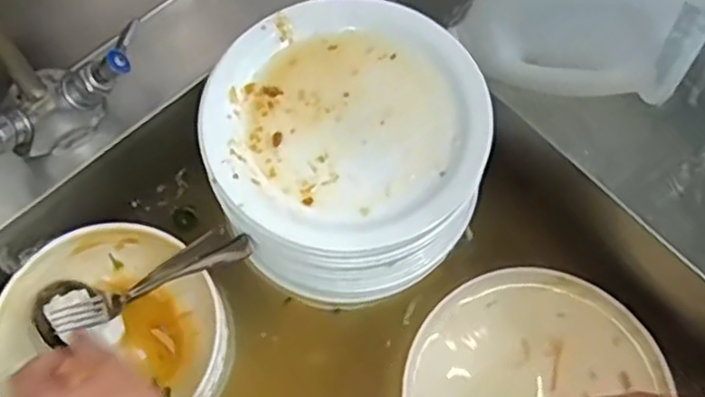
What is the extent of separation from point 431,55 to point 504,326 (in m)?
0.256

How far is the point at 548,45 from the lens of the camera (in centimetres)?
65.9

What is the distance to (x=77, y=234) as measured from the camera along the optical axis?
0.606 metres

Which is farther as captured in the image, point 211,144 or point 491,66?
point 491,66

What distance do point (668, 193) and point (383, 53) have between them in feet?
0.929

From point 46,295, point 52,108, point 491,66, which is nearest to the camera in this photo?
point 52,108

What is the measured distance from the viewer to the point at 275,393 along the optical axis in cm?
62.1

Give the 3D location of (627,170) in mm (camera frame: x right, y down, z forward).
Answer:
(251, -25, 653)

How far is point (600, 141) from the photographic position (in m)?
0.668

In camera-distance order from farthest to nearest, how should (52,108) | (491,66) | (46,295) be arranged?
(491,66)
(46,295)
(52,108)

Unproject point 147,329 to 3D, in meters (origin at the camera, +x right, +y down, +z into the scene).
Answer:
(-0.182, 0.116, 0.633)

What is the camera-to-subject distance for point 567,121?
67.8 centimetres

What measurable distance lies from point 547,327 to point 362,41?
310 mm

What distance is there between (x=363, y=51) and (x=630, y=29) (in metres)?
0.237

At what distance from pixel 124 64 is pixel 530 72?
0.369m

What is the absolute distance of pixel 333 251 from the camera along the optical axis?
541mm

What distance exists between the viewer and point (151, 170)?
70.4 centimetres

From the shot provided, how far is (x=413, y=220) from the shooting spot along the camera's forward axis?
55.5 centimetres

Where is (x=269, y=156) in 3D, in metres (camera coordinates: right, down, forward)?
(-0.067, -0.034, 0.575)

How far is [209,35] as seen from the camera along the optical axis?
0.663 meters

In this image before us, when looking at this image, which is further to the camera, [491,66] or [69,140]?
[491,66]

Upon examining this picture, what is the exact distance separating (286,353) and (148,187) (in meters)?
0.216

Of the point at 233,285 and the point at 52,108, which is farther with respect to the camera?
the point at 233,285
